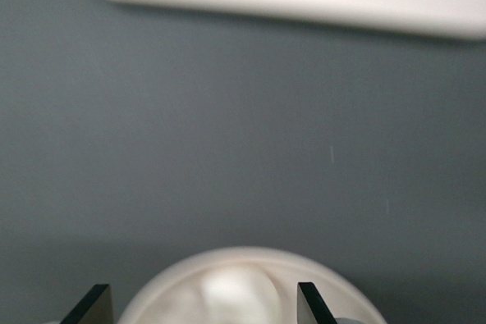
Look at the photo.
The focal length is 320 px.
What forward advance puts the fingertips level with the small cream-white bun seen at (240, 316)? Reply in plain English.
It's 5.8 cm.

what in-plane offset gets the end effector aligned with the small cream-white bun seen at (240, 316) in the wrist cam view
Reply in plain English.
Jog 2.0 cm right and 3.7 cm down.

